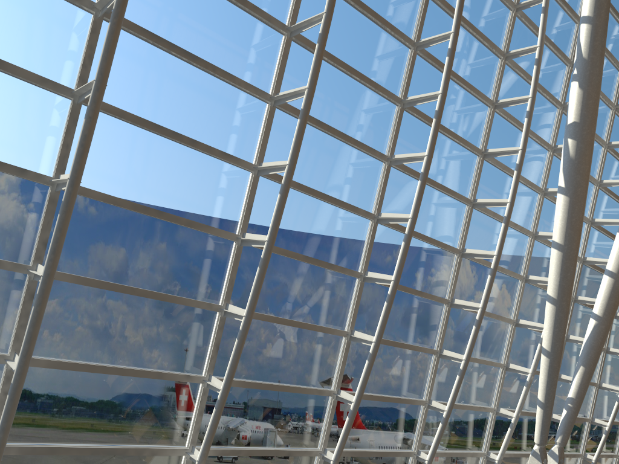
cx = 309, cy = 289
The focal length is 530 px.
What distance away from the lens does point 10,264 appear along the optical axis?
635cm

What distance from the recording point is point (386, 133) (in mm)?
9929

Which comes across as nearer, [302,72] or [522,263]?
[302,72]

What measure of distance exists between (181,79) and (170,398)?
4575 mm

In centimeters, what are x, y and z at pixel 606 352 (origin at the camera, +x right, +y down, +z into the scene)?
(921, 195, 1656)

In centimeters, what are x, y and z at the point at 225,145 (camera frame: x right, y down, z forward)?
(-126, -215, 796)

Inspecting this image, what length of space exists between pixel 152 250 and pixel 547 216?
10.5 meters

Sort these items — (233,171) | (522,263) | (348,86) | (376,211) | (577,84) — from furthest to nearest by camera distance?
(522,263) → (577,84) → (376,211) → (348,86) → (233,171)

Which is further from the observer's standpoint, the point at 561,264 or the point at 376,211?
the point at 561,264

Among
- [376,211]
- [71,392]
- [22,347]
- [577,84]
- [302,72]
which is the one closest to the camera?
[22,347]

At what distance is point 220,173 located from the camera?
7963 millimetres

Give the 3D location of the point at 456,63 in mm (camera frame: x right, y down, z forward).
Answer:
(3009, -4624, 10894)

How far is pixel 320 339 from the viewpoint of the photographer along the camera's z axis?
9.53 meters

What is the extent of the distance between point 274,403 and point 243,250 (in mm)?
2687

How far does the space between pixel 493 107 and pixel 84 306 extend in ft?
30.9

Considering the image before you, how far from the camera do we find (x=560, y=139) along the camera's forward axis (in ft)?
44.8

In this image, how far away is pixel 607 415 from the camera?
17353 mm

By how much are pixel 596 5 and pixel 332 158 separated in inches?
251

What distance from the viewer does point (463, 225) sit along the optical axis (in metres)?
11.6

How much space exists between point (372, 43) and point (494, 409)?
886cm

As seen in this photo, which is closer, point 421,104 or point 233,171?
point 233,171

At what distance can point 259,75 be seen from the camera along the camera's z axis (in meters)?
8.17

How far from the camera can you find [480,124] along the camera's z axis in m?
11.6
